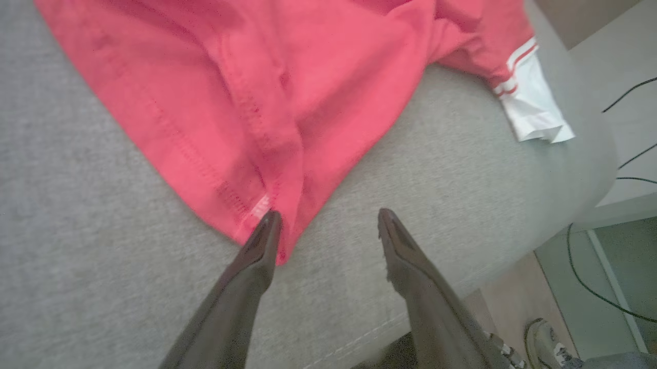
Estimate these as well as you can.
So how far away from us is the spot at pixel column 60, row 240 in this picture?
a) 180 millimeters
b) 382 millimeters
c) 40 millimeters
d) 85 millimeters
d) 85 millimeters
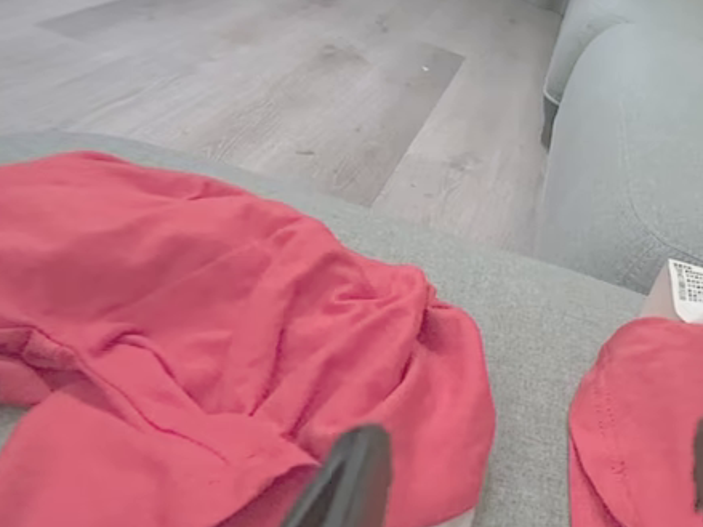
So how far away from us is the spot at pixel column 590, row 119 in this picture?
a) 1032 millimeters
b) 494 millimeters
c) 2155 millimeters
a) 1032 millimeters
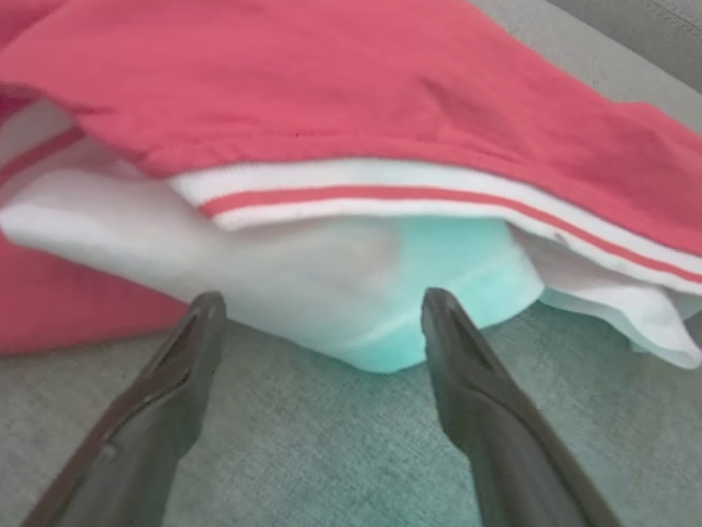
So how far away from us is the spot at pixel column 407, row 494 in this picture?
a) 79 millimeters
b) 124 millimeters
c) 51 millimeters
b) 124 millimeters
